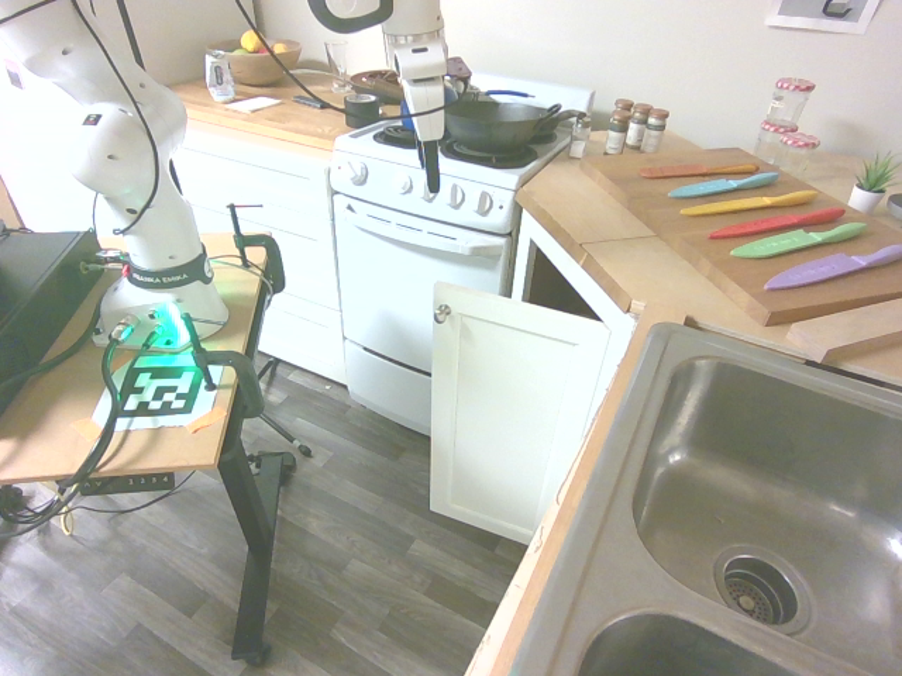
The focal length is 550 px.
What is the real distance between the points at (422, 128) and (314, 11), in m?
0.195
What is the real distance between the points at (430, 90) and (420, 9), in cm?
10.3
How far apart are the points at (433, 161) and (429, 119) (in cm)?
9.0
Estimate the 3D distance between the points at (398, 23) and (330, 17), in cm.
8.9
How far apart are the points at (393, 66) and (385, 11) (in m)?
0.071
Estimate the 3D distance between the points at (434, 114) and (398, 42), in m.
0.107
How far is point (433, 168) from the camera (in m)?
0.853
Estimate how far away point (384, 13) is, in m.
0.714
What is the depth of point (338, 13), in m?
0.705
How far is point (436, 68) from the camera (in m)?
0.732
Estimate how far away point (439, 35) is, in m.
0.759
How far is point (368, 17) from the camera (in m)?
0.711
